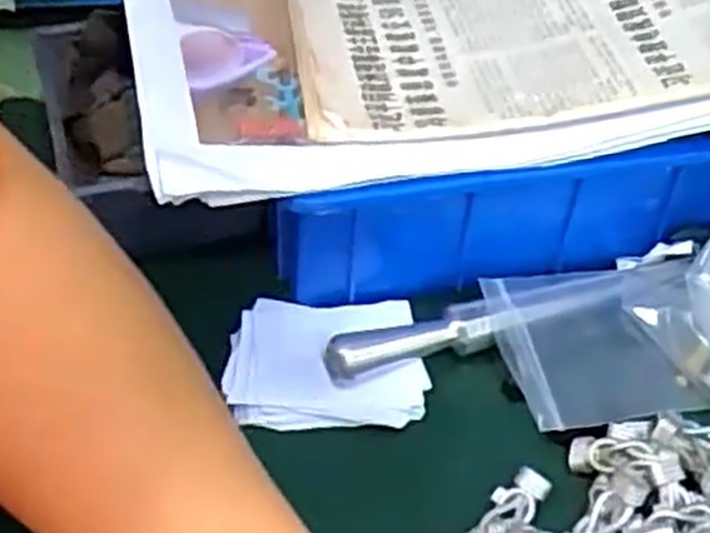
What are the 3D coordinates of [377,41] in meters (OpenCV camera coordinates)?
(0.012, -0.115, 0.471)

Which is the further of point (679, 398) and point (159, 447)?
point (679, 398)

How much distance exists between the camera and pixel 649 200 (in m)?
0.453

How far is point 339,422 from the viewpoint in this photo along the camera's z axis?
412mm

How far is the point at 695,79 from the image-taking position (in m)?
0.418

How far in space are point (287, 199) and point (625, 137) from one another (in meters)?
0.155

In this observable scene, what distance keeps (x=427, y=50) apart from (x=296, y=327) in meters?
0.151

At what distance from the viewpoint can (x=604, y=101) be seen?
41.7 centimetres

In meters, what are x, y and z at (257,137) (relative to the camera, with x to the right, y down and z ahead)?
(-0.042, -0.057, 0.411)

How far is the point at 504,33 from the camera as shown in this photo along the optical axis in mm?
466

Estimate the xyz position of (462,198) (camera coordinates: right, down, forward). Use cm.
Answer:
(4.9, -3.1, 42.1)

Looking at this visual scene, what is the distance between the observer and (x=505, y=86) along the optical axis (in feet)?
1.441

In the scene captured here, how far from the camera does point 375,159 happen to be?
408mm

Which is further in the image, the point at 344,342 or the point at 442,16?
the point at 442,16

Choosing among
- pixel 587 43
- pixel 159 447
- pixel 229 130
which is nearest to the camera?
pixel 159 447

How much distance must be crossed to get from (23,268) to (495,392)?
21.9 centimetres

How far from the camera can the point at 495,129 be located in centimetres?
41.6

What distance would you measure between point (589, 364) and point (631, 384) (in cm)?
2.2

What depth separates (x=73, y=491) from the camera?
294 mm

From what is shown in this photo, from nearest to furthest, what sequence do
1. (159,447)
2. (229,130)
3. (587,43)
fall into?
(159,447)
(229,130)
(587,43)

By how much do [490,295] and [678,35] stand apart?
15.9 cm

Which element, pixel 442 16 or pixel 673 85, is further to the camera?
pixel 442 16

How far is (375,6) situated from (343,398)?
0.213 m
